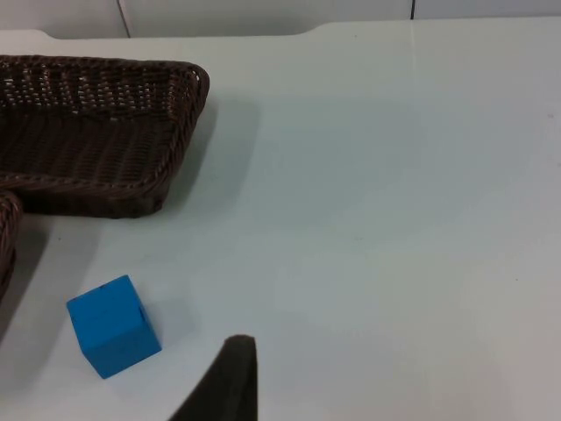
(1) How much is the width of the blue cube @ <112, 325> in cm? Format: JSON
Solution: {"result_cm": 4.9}
